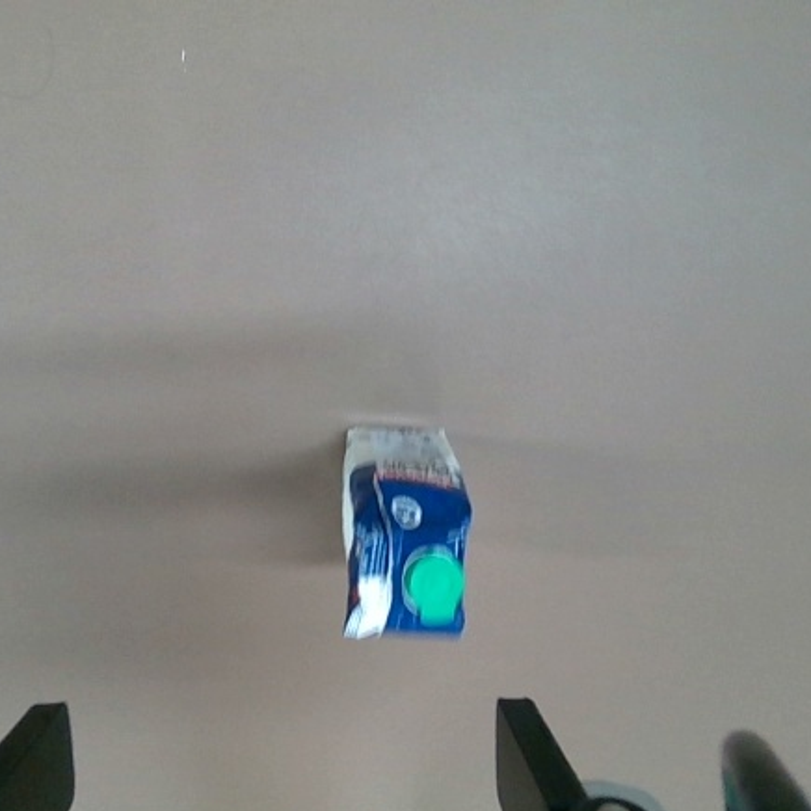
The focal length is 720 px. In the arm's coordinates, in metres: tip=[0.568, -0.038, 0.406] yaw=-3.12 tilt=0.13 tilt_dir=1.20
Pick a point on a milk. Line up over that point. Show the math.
Milk: at (408, 555)
Where the gripper would land: (339, 402)
Error right in the image ≈ 0.042 m
Error up in the image ≈ -0.047 m
Image right, in the arm's axes = (cos(yaw), sin(yaw)) = (cos(-3.12), sin(-3.12)) = (-1.000, -0.022)
Image up, in the arm's axes = (-sin(yaw), cos(yaw)) = (0.022, -1.000)
Move = error right · image right + error up · image up = 0.042 · (-1.000, -0.022) + (-0.047) · (0.022, -1.000) = (-0.043, 0.046) m
New position = tip + move = (0.568, -0.038) + (-0.043, 0.046) = (0.525, 0.008) m
Distance to move = √((-0.043)² + 0.046²) = 0.063 m
Lined up before moving (within 0.02 m)? 0.063 ≥ 0.02, so no
